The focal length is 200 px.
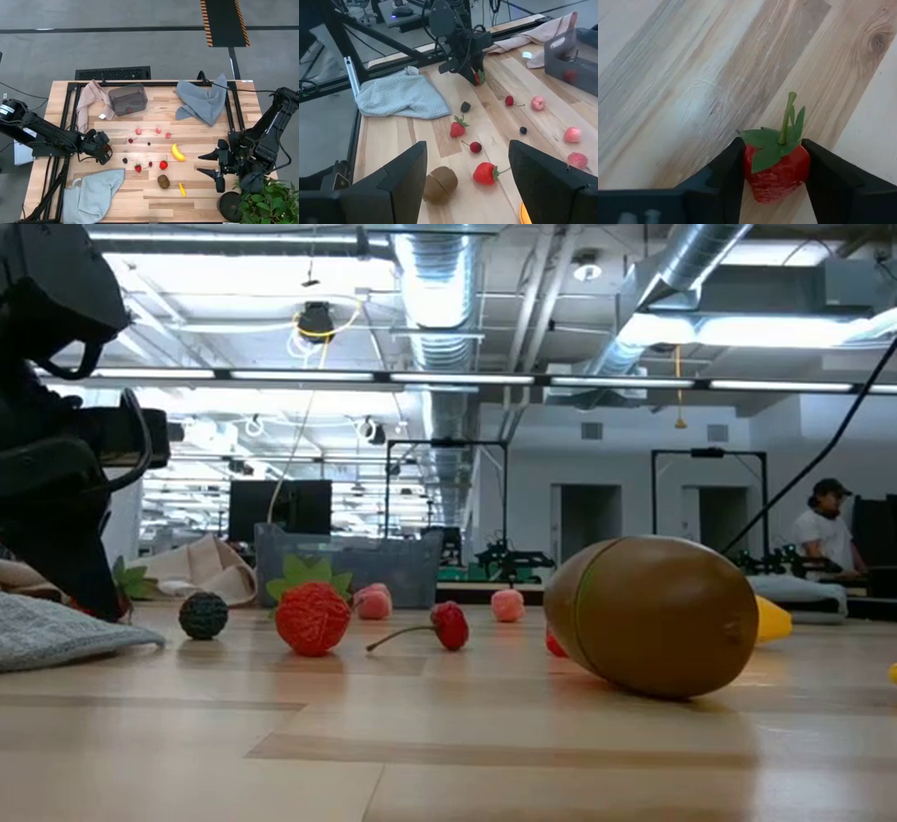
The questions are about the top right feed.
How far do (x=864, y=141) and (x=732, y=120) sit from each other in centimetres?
6.9

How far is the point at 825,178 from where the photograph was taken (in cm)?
7.4

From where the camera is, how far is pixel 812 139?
0.102 m

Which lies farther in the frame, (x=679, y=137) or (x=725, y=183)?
(x=679, y=137)

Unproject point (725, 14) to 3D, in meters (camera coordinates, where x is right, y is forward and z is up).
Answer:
(-0.011, 0.106, 0.051)

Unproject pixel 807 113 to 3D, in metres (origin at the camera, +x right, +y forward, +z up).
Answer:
(0.031, 0.102, -0.001)

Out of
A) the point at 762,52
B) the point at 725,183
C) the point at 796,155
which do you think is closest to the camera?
the point at 725,183

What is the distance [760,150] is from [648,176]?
58 mm

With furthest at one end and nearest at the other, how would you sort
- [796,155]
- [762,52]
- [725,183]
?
[762,52]
[796,155]
[725,183]

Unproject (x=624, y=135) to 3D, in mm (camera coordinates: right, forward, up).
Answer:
(-61, 101, -12)

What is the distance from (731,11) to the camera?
0.349ft

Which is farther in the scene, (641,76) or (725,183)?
(641,76)

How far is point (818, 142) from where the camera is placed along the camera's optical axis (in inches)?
3.99

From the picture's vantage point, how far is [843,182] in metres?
0.062

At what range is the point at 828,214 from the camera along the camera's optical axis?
0.073 metres

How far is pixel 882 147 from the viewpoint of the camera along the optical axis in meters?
0.101

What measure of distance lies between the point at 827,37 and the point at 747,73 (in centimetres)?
4.7

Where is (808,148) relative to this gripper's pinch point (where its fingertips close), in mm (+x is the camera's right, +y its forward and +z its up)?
(15, -16, 3)

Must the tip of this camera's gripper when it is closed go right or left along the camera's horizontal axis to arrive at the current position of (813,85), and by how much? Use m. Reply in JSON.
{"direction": "right", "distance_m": 0.020}

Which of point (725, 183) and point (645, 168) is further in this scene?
point (645, 168)

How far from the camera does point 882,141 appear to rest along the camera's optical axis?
0.102 m

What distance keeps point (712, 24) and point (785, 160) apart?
0.254ft

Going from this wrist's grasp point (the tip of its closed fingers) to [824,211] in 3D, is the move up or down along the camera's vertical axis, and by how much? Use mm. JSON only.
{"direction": "down", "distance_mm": 19}

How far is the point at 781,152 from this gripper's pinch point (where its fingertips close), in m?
0.025

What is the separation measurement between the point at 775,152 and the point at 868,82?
0.064 m

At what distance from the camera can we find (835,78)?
10.4cm

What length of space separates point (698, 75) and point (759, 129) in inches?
1.62
